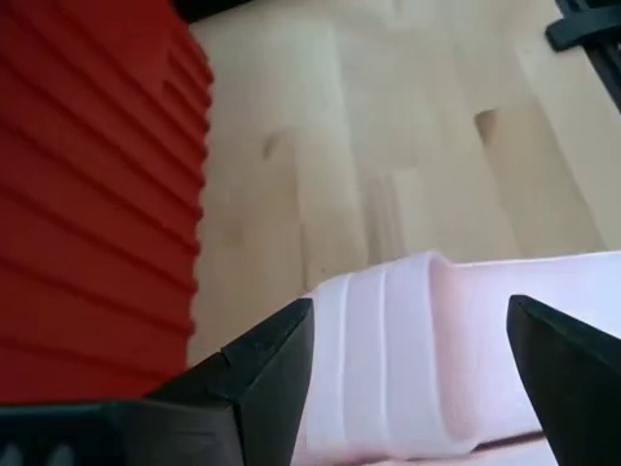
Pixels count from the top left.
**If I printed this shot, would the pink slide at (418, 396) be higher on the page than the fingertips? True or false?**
False.

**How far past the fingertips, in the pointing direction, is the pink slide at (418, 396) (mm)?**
57 millimetres ahead.

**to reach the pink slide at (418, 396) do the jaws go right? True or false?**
True.

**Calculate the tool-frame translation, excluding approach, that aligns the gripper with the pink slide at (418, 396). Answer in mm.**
Shift 11 millimetres to the right and 77 millimetres down.

